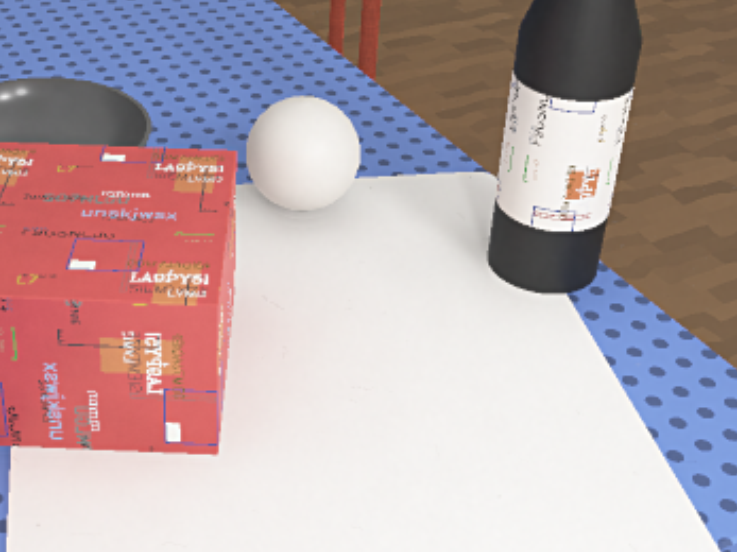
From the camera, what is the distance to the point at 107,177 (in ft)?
1.91

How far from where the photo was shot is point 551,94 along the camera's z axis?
609 millimetres

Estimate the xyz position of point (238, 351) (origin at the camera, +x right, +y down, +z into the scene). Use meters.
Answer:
(-0.065, 0.038, 0.613)

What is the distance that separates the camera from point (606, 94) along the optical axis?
607mm

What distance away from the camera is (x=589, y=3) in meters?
0.59

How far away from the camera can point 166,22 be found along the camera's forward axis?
3.115 ft

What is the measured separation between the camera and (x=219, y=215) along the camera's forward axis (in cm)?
55.9

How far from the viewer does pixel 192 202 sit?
567 millimetres

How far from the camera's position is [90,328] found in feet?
1.67

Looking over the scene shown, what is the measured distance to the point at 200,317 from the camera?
50.6 centimetres

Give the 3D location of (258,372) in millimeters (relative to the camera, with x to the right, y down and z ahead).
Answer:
(-54, 47, 600)
